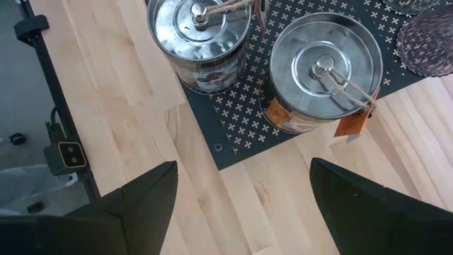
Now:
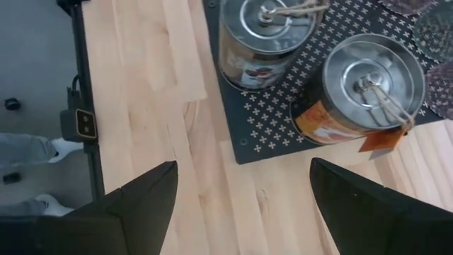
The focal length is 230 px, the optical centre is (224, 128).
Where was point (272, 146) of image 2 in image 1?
[249, 145]
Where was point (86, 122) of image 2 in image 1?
[72, 152]
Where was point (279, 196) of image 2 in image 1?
[277, 184]
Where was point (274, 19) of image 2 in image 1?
[209, 20]
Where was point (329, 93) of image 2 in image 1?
[279, 90]
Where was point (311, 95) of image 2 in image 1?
[269, 91]
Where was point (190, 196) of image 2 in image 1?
[190, 202]
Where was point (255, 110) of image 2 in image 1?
[224, 112]
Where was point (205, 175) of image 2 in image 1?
[200, 178]
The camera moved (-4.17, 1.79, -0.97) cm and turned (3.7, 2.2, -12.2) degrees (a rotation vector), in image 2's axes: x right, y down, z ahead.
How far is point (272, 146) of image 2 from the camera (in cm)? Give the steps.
Match in image 1: (249, 145)
Lens distortion: small
Corrected for the turn = (249, 145) rotated by (-3.7, -2.2, 12.2) degrees = (235, 164)
Shift in x = 235 − 272 = -37 px
Pixels from centre = 235 − 224 = 11 px
Depth = (focal length × move right − pixels from centre × move ahead) ÷ shift = (230 × (-4.17) − 11 × (-0.97)) ÷ (-37) = (-959.1 − (-10.67)) ÷ (-37) = -948.43 ÷ (-37) = 25.6 cm
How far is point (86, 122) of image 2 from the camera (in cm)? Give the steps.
Match in image 1: (72, 152)
Lens distortion: small
Corrected for the turn = (72, 152) rotated by (-3.7, -2.2, 12.2) degrees = (55, 133)
Shift in x = 55 − 86 = -31 px
Pixels from centre = 55 − 224 = -169 px
Depth = (focal length × move right − pixels from centre × move ahead) ÷ shift = (230 × (-4.17) − (-169) × (-0.97)) ÷ (-31) = (-959.1 − 163.93) ÷ (-31) = -1123.03 ÷ (-31) = 36.2 cm
